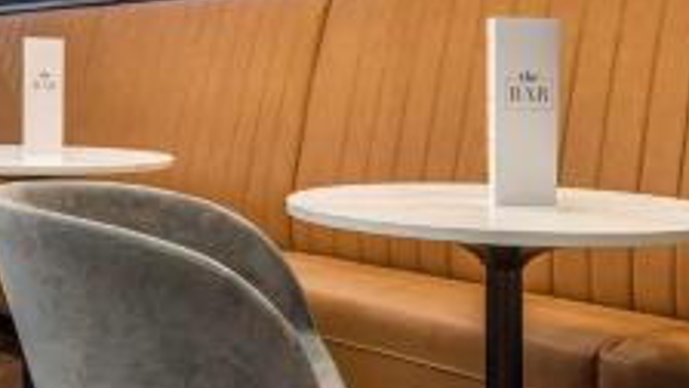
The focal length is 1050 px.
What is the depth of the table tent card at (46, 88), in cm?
320.7
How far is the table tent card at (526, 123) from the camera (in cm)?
184.7
